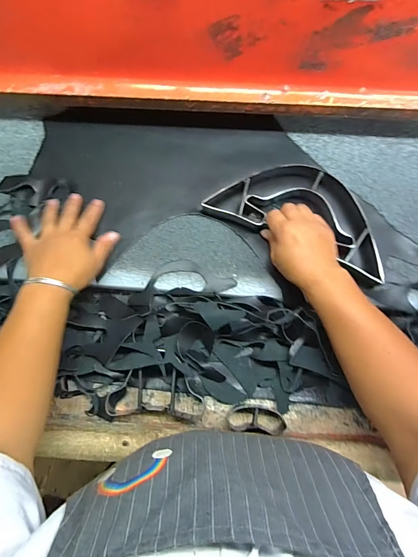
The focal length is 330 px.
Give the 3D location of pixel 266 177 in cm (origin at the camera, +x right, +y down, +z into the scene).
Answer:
(9.1, -15.9, 51.8)

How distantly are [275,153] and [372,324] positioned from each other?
0.989ft

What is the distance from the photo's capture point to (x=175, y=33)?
0.404 meters

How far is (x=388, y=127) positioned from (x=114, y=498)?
604 mm

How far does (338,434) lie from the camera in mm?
452

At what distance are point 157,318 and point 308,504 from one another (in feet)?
0.981

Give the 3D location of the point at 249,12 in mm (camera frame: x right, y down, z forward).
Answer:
(45, -297, 366)

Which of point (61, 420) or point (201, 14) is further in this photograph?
point (61, 420)

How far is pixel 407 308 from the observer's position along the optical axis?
0.465m

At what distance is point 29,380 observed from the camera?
0.356 metres

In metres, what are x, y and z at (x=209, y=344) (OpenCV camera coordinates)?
(0.000, 0.097, 0.485)

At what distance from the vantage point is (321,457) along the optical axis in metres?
0.277

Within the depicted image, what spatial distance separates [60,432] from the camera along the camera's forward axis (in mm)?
432

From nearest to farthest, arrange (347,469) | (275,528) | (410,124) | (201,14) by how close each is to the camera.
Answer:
(275,528) → (347,469) → (201,14) → (410,124)

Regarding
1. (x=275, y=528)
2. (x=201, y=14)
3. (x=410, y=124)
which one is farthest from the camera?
(x=410, y=124)

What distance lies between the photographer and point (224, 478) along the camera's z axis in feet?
0.784

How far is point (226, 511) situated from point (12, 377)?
0.857 feet

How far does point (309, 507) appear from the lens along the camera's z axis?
22.9 centimetres

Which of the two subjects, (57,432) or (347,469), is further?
(57,432)

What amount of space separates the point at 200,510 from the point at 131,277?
33.3 centimetres

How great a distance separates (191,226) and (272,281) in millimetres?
149

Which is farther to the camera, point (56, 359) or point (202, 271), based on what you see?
point (202, 271)

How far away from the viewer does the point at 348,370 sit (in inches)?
15.22
